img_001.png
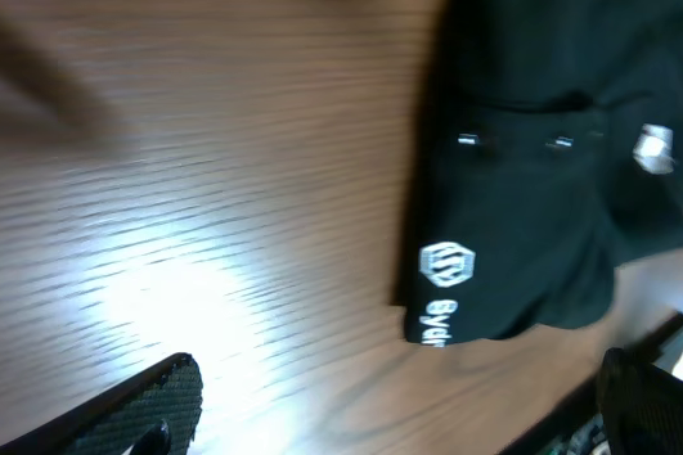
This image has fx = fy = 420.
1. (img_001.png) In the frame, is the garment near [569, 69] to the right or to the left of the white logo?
right
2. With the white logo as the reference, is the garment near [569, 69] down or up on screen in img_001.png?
up
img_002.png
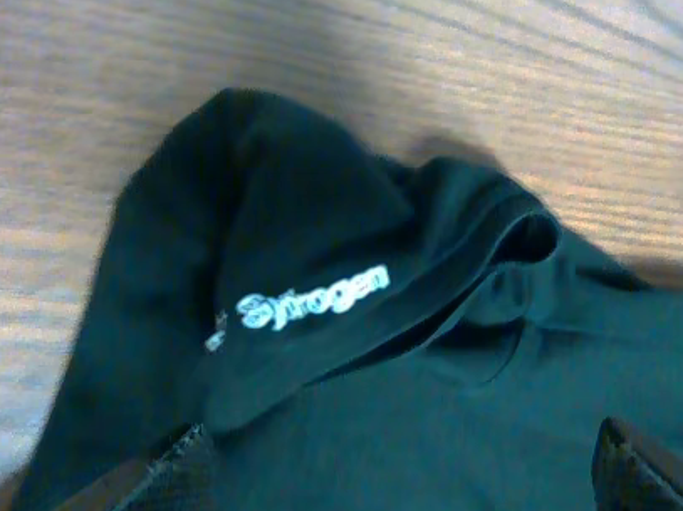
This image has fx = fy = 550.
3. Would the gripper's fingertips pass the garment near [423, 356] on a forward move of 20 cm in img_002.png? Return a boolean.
true
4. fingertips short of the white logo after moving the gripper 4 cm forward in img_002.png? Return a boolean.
true
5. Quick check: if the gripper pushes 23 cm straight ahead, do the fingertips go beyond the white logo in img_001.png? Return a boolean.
true
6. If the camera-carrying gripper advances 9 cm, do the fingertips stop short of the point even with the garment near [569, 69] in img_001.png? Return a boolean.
true
